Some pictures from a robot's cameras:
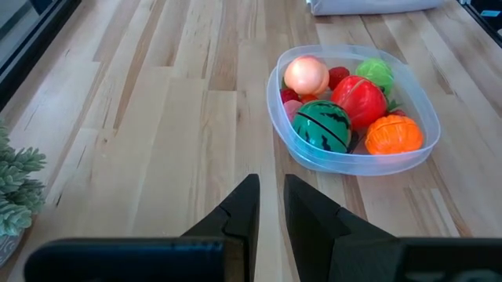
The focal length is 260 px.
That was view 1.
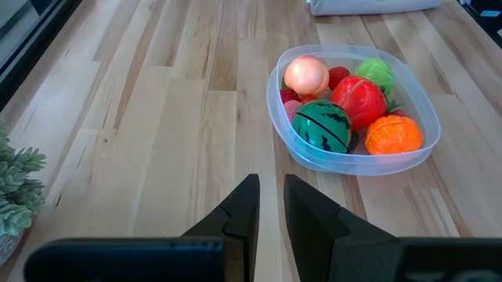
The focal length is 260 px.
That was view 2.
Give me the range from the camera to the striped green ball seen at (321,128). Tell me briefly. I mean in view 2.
Around 24.0 cm.

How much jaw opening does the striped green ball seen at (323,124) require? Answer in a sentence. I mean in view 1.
It measures about 5.6 cm.

